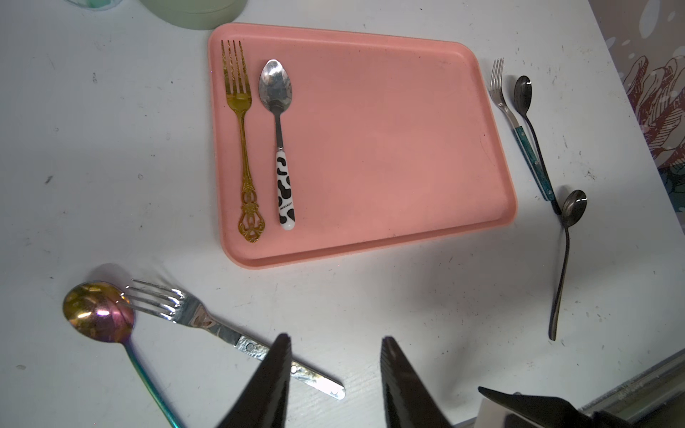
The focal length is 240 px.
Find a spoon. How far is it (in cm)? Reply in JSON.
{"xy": [94, 309], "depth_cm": 19.0}
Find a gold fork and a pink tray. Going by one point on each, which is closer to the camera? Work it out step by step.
Gold fork: pixel (239, 97), depth ≈ 27.2 cm
Pink tray: pixel (398, 162), depth ≈ 31.1 cm
Depths: 27.2 < 31.1
Closer: gold fork
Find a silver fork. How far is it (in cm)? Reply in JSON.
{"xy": [179, 306], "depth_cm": 22.2}
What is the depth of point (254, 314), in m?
0.237
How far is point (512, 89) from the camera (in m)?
0.398
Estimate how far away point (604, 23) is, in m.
0.540
